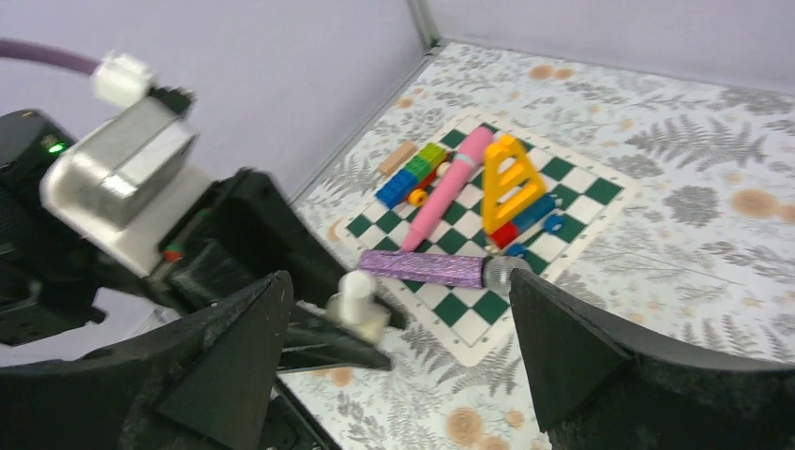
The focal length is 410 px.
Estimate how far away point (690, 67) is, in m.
0.597
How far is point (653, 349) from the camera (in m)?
0.075
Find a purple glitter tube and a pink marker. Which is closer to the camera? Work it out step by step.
Purple glitter tube: pixel (440, 269), depth: about 53.1 cm
Pink marker: pixel (468, 159), depth: about 62.0 cm
Comparison: 53.1 < 62.0
Closer to the camera: purple glitter tube
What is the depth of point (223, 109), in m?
0.680
